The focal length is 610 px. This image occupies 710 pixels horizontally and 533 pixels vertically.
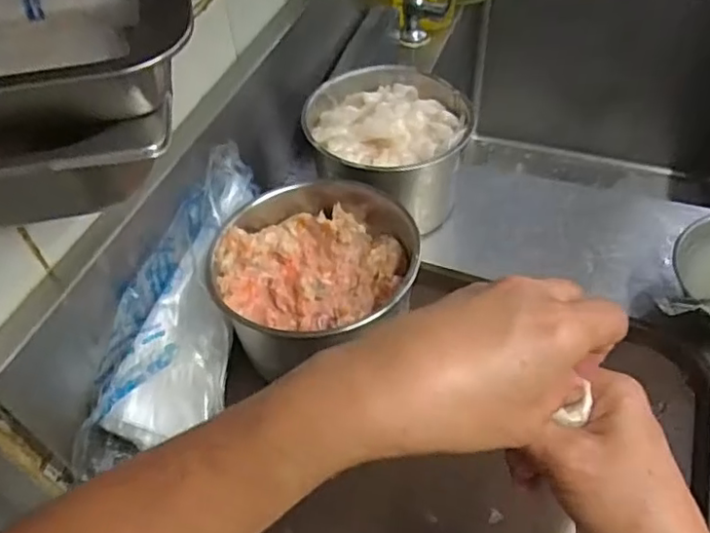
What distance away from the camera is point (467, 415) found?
0.732 feet

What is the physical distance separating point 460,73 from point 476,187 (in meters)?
0.56

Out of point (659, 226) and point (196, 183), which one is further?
point (659, 226)

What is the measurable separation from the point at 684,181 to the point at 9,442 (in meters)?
1.28

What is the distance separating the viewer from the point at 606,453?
0.884 feet

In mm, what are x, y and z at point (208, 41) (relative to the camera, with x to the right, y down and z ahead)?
(-136, -210, 571)

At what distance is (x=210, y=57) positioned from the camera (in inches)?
22.73

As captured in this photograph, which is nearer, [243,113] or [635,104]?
[243,113]

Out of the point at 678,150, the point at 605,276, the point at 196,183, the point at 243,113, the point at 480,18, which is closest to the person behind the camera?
the point at 196,183

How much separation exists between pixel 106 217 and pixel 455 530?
364mm

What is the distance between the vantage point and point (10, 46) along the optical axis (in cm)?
32.3

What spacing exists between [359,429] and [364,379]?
18mm

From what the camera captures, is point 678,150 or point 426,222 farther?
point 678,150

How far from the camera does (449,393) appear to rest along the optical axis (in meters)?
0.22

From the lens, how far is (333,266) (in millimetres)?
557

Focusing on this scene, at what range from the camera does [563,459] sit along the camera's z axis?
0.886 feet

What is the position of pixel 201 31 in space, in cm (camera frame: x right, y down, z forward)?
(-13.9, -21.1, 55.2)

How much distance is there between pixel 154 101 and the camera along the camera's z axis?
0.32 metres

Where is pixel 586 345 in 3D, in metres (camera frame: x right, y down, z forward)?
(0.090, 0.031, 0.237)

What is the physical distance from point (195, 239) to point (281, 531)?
0.846 feet

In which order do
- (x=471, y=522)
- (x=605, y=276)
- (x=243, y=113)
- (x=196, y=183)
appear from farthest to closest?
(x=243, y=113), (x=605, y=276), (x=196, y=183), (x=471, y=522)

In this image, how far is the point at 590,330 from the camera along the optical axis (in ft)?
0.79

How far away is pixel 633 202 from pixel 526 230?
16.3 cm
